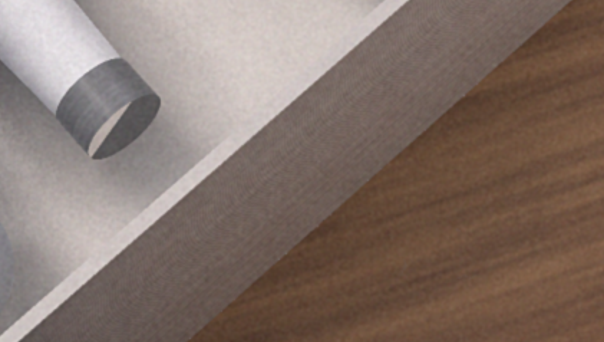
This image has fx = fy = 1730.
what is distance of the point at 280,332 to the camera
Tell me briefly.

Somewhere near 582 millimetres.

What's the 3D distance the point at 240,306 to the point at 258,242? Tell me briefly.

About 39 millimetres.

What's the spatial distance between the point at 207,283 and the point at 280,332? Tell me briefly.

Just about 43 millimetres.

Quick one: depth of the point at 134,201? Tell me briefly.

597 millimetres.

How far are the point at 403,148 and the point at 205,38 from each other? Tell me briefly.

My estimate is 80 millimetres.

